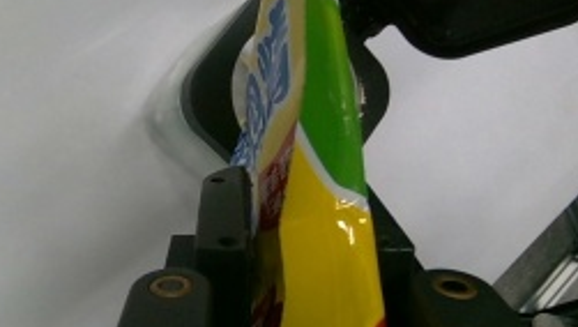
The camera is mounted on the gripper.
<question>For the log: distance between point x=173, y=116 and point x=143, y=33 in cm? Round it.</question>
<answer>4</answer>
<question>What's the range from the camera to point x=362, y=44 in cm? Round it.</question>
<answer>22</answer>
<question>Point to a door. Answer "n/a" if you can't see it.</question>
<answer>n/a</answer>
